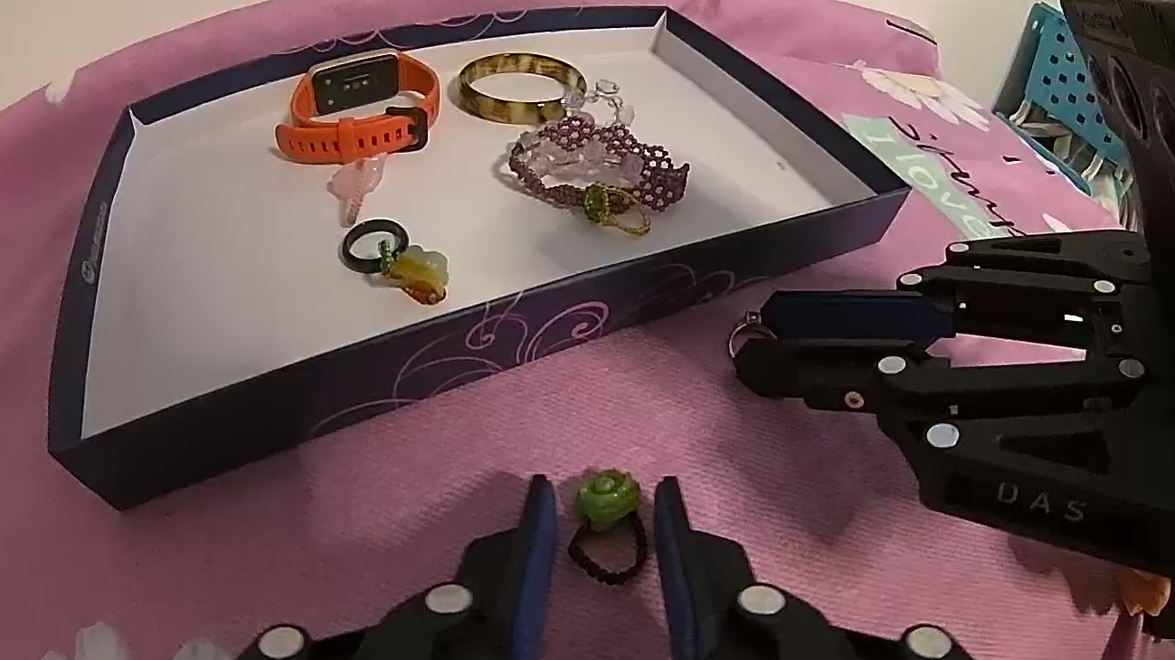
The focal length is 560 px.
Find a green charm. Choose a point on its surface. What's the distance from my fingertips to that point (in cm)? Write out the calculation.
Where the fingertips would meet: at (600, 500), depth ≈ 13.1 cm
Green charm: at (608, 496), depth ≈ 12.3 cm
Ahead = object depth - fingertip depth = 12.3 - 13.1 = -0.8 cm
Right of the fingertips ≈ 0.2 cm
Down from the fingertips ≈ -0.3 cm
Total distance = √(ahead² + right² + down²) = √((-0.8)² + 0.2² + (-0.3)²) = 0.9 cm
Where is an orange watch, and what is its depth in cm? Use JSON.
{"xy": [342, 84], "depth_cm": 20.6}
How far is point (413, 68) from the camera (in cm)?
21.4
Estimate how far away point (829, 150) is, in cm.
22.7
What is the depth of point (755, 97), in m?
0.252
